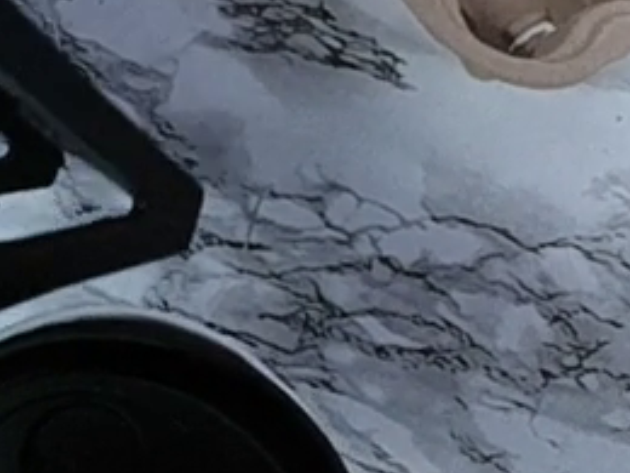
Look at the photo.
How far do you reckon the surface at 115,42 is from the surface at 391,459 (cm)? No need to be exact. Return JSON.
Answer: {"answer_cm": 16}
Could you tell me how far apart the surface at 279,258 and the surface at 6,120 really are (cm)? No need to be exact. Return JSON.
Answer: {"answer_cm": 10}
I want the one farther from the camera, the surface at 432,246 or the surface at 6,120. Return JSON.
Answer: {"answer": "surface at 432,246"}
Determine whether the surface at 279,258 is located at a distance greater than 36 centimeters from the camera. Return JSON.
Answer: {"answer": false}
